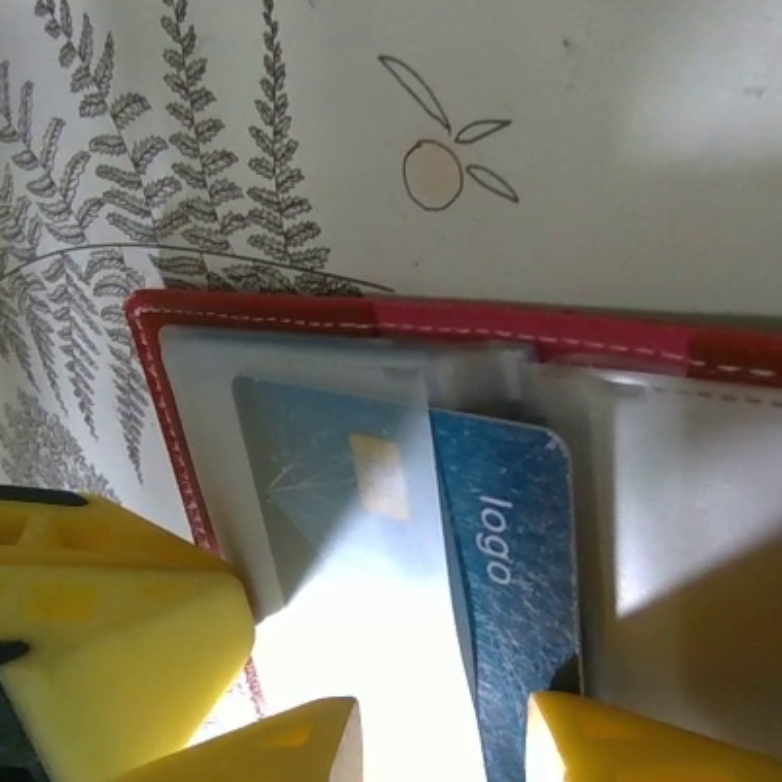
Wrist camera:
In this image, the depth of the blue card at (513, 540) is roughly 0.088 m.
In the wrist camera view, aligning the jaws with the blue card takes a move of 0.008 m right and 0.024 m up.
